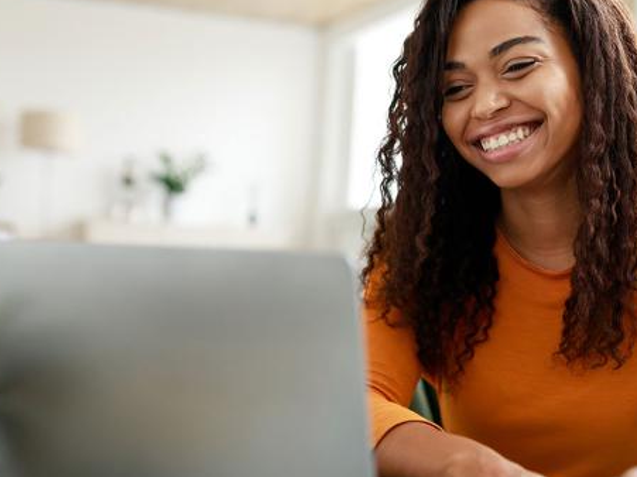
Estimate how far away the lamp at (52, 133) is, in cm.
590.2
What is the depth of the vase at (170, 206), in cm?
660.2
